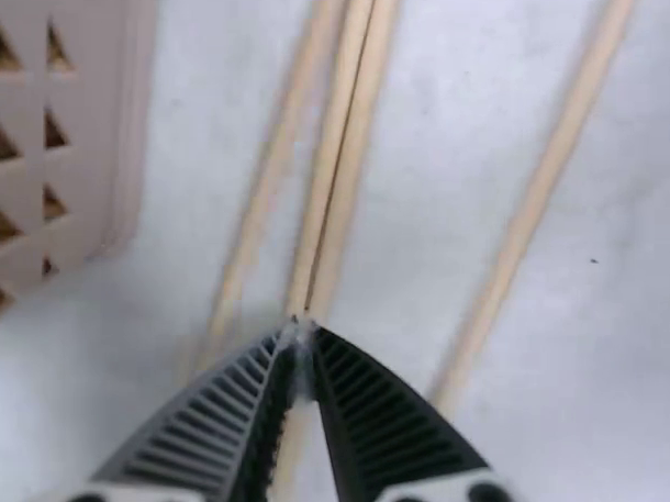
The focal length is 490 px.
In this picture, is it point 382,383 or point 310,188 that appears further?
point 310,188

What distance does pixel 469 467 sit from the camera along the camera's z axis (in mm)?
84

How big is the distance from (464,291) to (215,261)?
0.246 ft

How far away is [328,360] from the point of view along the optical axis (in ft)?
0.392

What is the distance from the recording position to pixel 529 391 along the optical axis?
0.155 meters

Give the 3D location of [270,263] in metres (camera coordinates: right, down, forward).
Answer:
(-0.019, 0.004, 0.149)

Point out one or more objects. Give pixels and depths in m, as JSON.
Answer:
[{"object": "basket", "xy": [55, 148], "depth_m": 0.100}]

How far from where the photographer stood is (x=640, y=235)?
0.447ft

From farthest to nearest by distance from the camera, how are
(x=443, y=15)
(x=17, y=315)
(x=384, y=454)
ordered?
1. (x=17, y=315)
2. (x=443, y=15)
3. (x=384, y=454)

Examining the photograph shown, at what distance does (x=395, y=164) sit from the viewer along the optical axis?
136 mm

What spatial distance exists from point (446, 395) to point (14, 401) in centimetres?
15.2

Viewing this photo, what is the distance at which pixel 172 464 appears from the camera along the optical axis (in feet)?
0.276

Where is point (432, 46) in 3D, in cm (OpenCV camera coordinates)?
(2.5, -5.2, 12.6)

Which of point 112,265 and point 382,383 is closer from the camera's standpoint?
point 382,383

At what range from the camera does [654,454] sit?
15.8cm

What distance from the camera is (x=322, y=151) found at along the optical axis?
136mm

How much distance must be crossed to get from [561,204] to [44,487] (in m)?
0.208
